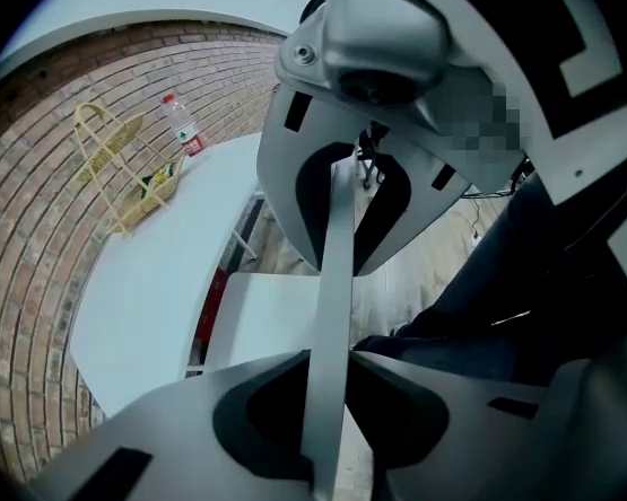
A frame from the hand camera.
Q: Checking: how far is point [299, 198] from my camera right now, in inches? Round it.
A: I'd estimate 4 in.
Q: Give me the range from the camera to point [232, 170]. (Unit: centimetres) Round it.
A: Around 36 cm.
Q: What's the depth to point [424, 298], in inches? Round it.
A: Roughly 31 in.
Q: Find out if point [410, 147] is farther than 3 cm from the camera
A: Yes.
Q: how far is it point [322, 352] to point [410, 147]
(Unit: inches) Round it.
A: My estimate is 4 in.
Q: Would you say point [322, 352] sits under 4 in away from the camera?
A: Yes.
